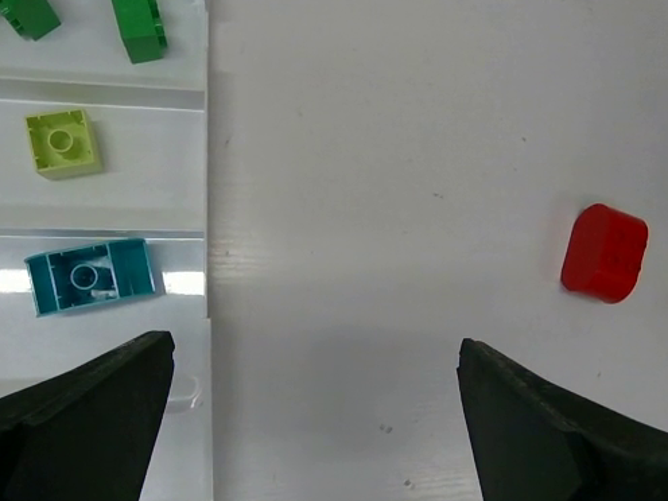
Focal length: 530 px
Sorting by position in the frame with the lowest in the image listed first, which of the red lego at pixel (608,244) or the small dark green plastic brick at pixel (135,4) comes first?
the red lego
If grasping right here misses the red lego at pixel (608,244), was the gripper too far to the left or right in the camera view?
left
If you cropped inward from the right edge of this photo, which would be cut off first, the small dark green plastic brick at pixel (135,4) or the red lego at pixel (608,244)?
the red lego
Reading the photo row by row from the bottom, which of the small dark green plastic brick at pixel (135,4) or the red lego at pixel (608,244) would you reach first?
the red lego
